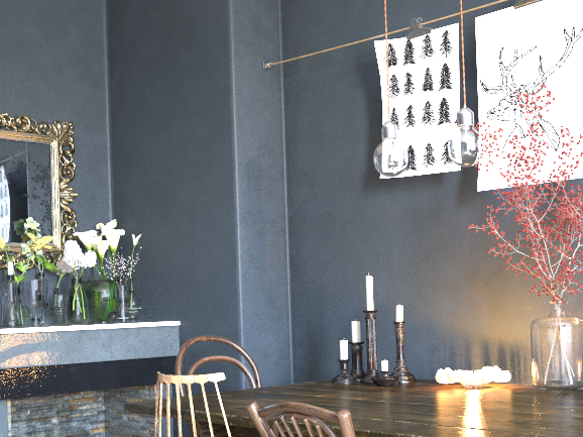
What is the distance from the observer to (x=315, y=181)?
13.5ft

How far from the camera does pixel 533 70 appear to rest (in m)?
3.16

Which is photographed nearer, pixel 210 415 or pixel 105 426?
pixel 210 415

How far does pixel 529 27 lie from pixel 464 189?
65 cm

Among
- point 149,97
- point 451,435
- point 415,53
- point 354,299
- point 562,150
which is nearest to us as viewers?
point 451,435

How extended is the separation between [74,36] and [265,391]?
2.54m

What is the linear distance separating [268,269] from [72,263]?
0.96 m

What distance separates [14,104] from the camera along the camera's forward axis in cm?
460

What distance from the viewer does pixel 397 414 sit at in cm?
239

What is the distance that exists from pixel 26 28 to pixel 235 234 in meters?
1.63

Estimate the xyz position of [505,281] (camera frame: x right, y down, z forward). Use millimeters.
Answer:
(800, 233, 3317)

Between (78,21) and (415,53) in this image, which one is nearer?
(415,53)

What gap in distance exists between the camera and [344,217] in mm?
3973

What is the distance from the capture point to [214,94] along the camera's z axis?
13.9ft

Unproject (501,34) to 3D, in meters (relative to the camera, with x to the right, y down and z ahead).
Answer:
(0.76, -0.66, 3.27)

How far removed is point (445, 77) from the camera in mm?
3459

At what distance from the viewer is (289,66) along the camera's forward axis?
4.29 m

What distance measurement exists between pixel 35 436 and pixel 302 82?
2185mm

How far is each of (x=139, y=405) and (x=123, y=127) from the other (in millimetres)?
2279

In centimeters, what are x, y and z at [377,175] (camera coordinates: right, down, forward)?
(37, -18, 383)

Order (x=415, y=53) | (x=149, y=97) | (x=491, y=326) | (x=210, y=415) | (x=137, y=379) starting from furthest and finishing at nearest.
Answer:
(x=149, y=97) > (x=137, y=379) > (x=415, y=53) > (x=491, y=326) > (x=210, y=415)

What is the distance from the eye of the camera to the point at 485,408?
245cm

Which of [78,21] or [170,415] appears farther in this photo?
[78,21]
